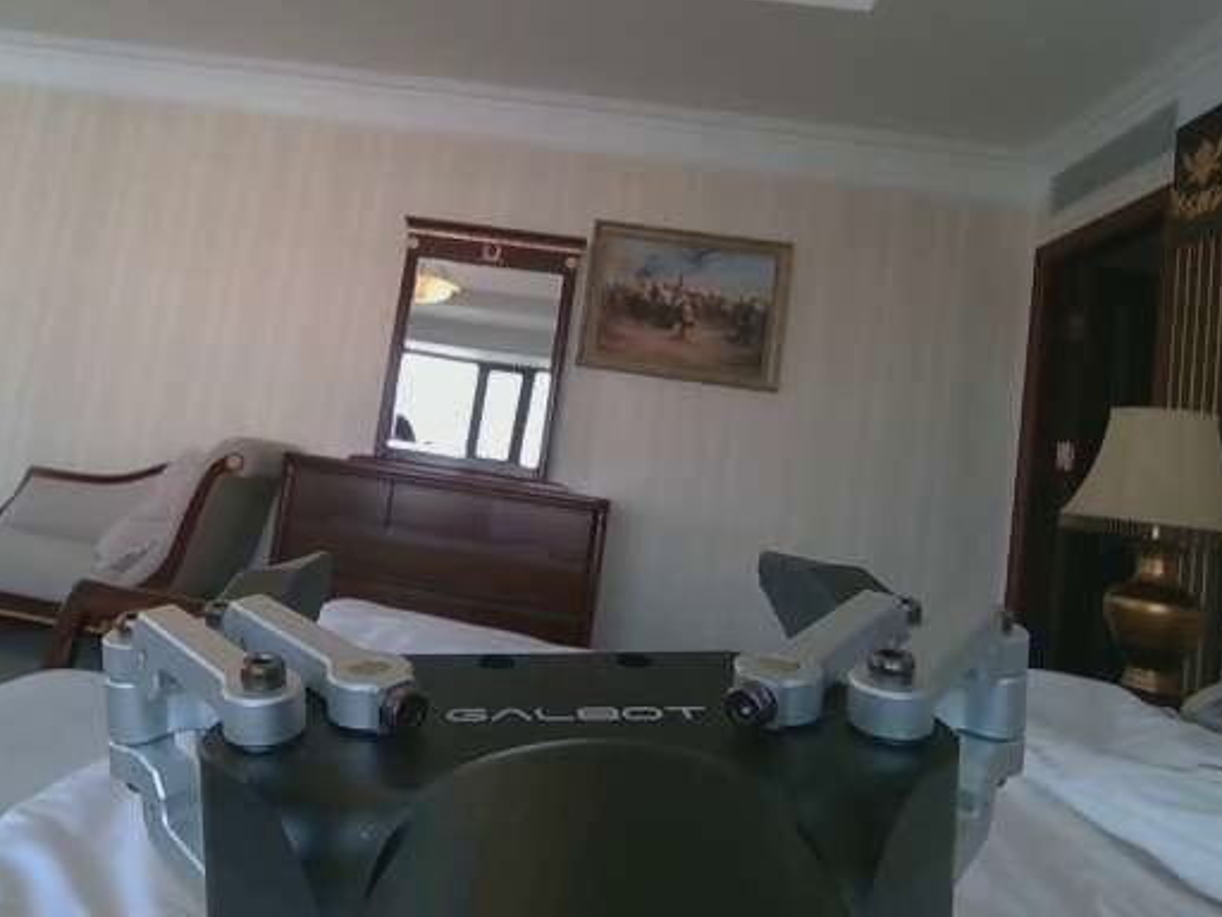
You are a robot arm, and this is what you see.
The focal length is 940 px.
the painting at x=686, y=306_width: 78.3 centimeters
